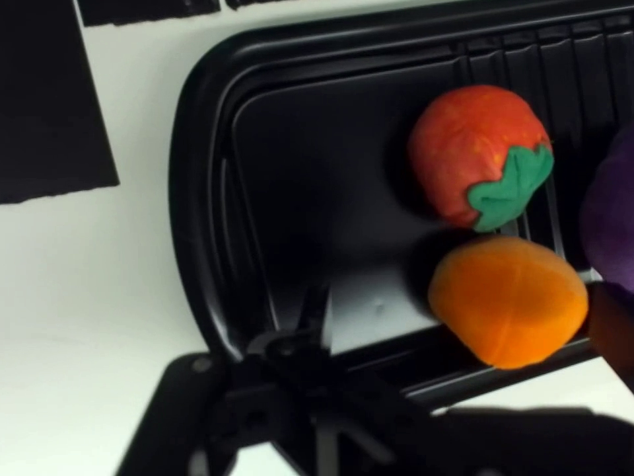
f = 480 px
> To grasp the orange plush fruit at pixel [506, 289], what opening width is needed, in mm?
53
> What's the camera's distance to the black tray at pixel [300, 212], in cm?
20.3
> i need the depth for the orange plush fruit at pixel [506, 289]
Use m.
0.179
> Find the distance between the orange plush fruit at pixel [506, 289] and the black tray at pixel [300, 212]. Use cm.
8.8
